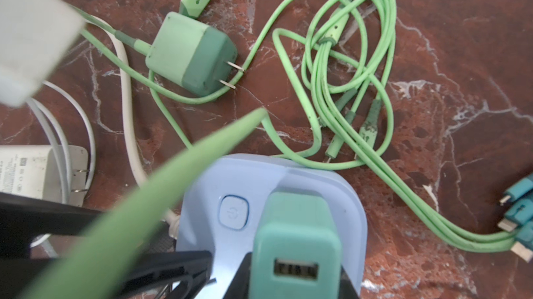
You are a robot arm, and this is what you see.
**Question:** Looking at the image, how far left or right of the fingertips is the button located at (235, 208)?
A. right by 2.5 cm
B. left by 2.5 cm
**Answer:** B. left by 2.5 cm

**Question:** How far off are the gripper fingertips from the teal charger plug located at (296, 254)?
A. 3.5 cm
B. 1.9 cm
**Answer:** A. 3.5 cm

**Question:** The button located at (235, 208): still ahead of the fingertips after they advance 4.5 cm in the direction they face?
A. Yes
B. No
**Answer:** B. No

